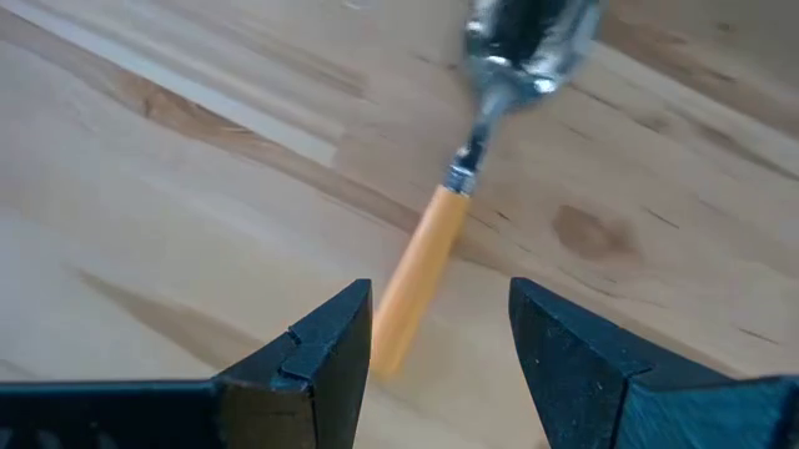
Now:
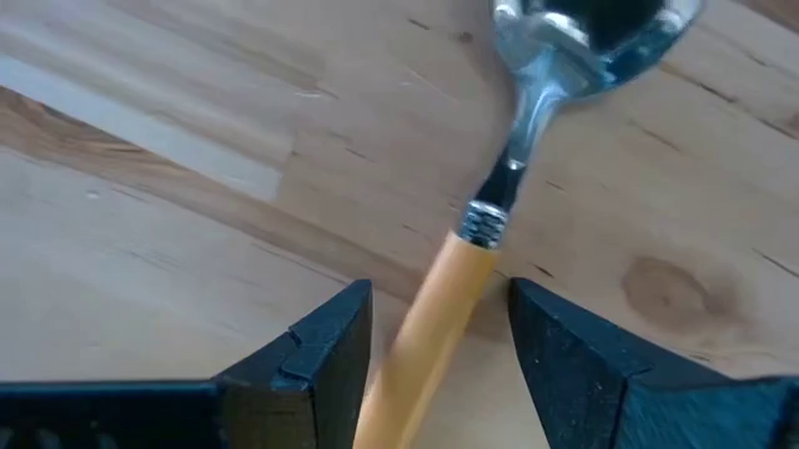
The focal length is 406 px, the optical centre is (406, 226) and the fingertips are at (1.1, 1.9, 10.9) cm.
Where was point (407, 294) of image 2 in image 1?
[410, 228]
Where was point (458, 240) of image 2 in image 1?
[444, 189]
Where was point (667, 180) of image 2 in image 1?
[579, 157]
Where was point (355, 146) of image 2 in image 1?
[383, 132]
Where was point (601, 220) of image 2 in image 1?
[537, 181]
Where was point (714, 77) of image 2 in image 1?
[603, 93]
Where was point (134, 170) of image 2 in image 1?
[248, 145]
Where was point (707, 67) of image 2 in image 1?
[598, 87]
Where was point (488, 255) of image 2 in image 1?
[464, 201]
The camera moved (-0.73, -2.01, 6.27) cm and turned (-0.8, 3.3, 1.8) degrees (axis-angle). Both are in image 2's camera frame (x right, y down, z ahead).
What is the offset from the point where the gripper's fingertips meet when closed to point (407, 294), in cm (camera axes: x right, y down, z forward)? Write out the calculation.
Match in image 1: (410, 228)
Lens distortion: small
With the camera's turn undone = (410, 228) rotated by (0.8, -3.3, -1.8) degrees = (387, 223)
Shift in y = 223 - 294 = -71 px
Pixels from centre = 223 - 226 = -3 px
Depth = (focal length * move down - pixels from centre * move ahead) / shift = (406 * (-2.01) - (-3) * 6.27) / (-71) = (-816.06 - (-18.81)) / (-71) = -797.25 / (-71) = 11.2 cm
Right of the camera = (x - centre x) * depth / focal length = (407 - 406) * 11.2 / 406 = 0.0 cm
Down from the camera = (y - centre y) * depth / focal length = (294 - 226) * 11.2 / 406 = 1.9 cm
From the fingertips = (right, down, depth) - fingertips = (0.0, 1.9, 11.2) - (1.1, 1.9, 10.9) = (-1.1, 0.0, 0.3) cm
Would the fingertips close on that exact spot? yes
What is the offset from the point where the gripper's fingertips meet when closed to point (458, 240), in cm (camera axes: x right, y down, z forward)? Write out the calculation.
Match in image 1: (444, 189)
Lens distortion: small
With the camera's turn undone = (444, 189) rotated by (0.8, -3.3, -1.8) degrees = (419, 183)
Shift in y = 183 - 240 = -57 px
Pixels from centre = 183 - 226 = -43 px
Depth = (focal length * move down - pixels from centre * move ahead) / shift = (406 * (-2.01) - (-43) * 6.27) / (-57) = (-816.06 - (-269.61)) / (-57) = -546.45 / (-57) = 9.6 cm
Right of the camera = (x - centre x) * depth / focal length = (458 - 406) * 9.6 / 406 = 1.2 cm
Down from the camera = (y - centre y) * depth / focal length = (240 - 226) * 9.6 / 406 = 0.3 cm
From the fingertips = (right, down, depth) - fingertips = (1.2, 0.3, 9.6) - (1.1, 1.9, 10.9) = (0.1, -1.6, -1.3) cm
Would the fingertips close on that exact spot? no
